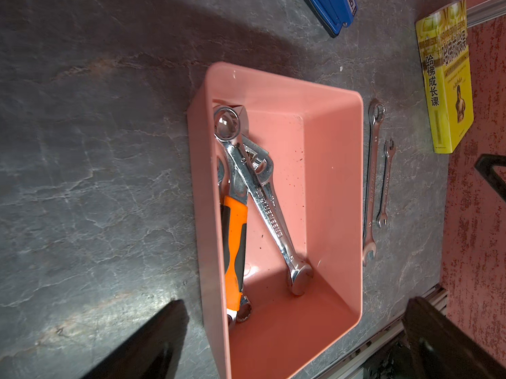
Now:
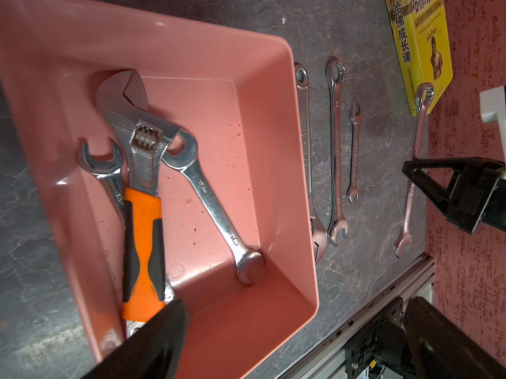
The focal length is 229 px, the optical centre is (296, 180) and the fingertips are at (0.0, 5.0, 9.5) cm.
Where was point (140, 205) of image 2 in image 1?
[235, 211]
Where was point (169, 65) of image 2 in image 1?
[263, 103]
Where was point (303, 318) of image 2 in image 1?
[343, 328]
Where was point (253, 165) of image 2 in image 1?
[310, 186]
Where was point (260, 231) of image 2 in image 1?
[308, 244]
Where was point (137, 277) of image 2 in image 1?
[227, 268]
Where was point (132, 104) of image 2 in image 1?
[240, 132]
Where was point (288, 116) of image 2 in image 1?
[352, 149]
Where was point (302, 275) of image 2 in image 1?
[348, 287]
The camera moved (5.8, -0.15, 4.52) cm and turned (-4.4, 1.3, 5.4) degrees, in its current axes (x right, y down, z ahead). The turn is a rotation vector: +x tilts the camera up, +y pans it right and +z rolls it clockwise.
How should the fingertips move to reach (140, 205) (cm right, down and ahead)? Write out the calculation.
Same point in image 1: (235, 211)
Lens distortion: small
Corrected for the turn = (235, 211) rotated by (4.4, -1.3, -5.4) degrees = (232, 199)
Disparity in x = 232 - 140 = 92 px
Pixels from centre = 232 - 296 = -64 px
Depth = (focal length * move right - pixels from centre * move ahead) / disparity = (229 * 5.8 - (-64) * 4.52) / 92 = (1328.2 - (-289.28)) / 92 = 1617.48 / 92 = 17.6 cm
Right of the camera = (x - centre x) * depth / focal length = (140 - 296) * 17.6 / 229 = -12.0 cm
Down from the camera = (y - centre y) * depth / focal length = (205 - 180) * 17.6 / 229 = 1.9 cm
Offset = (right, down, depth) - fingertips = (-12.0, 1.9, 17.6) - (0.0, 5.0, 9.5) = (-12.0, -3.1, 8.1) cm
Would the fingertips close on that exact spot? no
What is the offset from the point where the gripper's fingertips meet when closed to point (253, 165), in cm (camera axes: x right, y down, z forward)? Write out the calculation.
Same point in image 1: (310, 186)
Lens distortion: small
Corrected for the turn = (310, 186) rotated by (4.4, -1.3, -5.4) degrees = (304, 167)
Disparity in x = 304 - 253 = 51 px
Pixels from centre = 304 - 296 = 8 px
Depth = (focal length * move right - pixels from centre * move ahead) / disparity = (229 * 5.8 - 8 * 4.52) / 51 = (1328.2 - 36.16) / 51 = 1292.04 / 51 = 25.3 cm
Right of the camera = (x - centre x) * depth / focal length = (253 - 296) * 25.3 / 229 = -4.8 cm
Down from the camera = (y - centre y) * depth / focal length = (165 - 180) * 25.3 / 229 = -1.7 cm
Offset = (right, down, depth) - fingertips = (-4.8, -1.7, 25.3) - (0.0, 5.0, 9.5) = (-4.8, -6.7, 15.8) cm
Would the fingertips close on that exact spot? no
